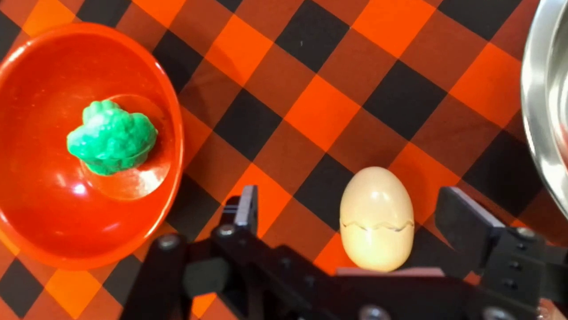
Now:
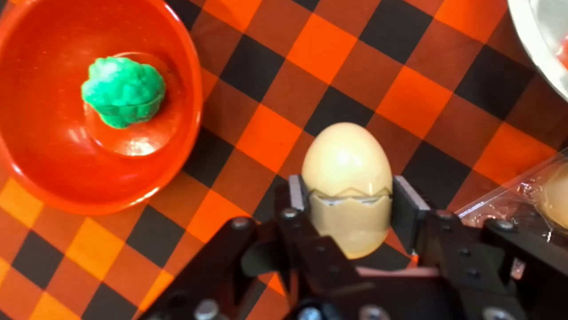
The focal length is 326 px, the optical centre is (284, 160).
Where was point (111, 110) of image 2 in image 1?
[95, 161]
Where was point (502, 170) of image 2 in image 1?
hidden
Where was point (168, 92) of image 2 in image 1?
[160, 139]
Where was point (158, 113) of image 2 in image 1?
[147, 160]
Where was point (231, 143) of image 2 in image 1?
[217, 200]
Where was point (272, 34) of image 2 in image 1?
[271, 92]
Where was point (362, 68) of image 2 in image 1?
[363, 138]
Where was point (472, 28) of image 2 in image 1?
[490, 110]
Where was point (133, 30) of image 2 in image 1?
[131, 75]
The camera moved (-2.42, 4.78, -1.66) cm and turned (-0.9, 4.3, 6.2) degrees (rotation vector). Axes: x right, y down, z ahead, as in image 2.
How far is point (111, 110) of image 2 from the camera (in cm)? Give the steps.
In image 1: (95, 161)
Lens distortion: small
Without the rotation = (95, 161) rotated by (0.9, -4.3, -6.2) degrees = (62, 179)
Disparity in y = 179 - 110 = 69 px
Pixels from centre = 179 - 160 = 19 px
Depth = (focal length * move down - pixels from centre * move ahead) / disparity = (326 * 4.78 - 19 * (-1.66)) / 69 = (1558.28 - (-31.54)) / 69 = 1589.82 / 69 = 23.0 cm
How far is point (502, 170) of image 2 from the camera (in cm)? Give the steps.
In image 1: hidden, so can't triangulate
Depth by eye: about 24.5 cm
